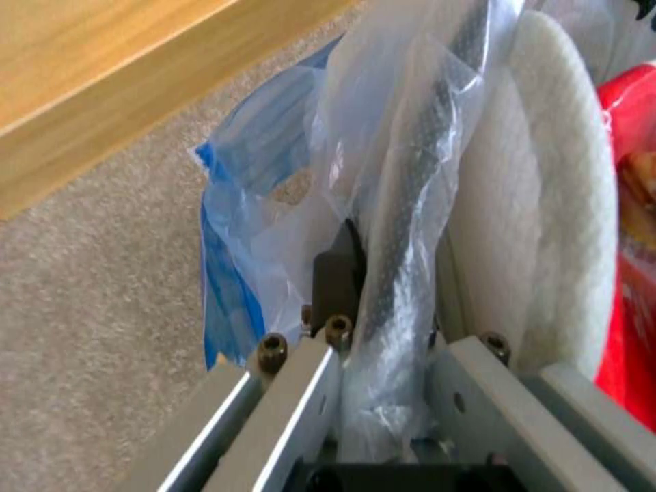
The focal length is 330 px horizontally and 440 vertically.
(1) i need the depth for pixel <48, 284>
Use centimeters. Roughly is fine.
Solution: It's about 28 cm away.
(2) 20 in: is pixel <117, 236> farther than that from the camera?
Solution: No
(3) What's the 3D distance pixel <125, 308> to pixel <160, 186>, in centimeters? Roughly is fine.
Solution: approx 9 cm
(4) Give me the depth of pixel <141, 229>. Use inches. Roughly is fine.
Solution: The depth is 12 in.
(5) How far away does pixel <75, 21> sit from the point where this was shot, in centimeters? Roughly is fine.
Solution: Roughly 22 cm.
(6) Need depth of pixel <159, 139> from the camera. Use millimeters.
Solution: Around 310 mm.
